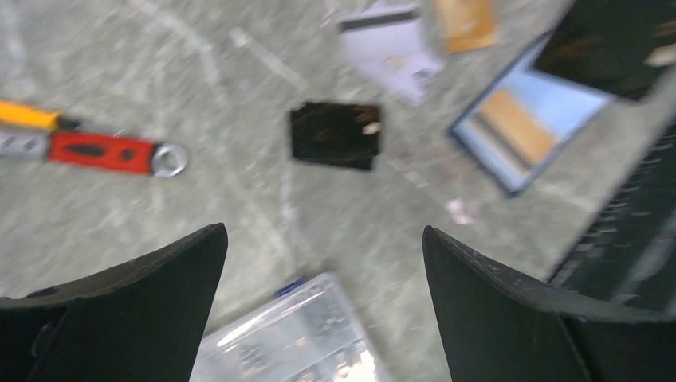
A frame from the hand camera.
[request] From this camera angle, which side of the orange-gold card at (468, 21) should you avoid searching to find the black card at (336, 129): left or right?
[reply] right
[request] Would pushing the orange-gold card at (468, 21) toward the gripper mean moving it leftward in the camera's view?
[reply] yes
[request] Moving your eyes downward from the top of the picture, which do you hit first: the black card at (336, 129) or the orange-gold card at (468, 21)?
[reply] the orange-gold card
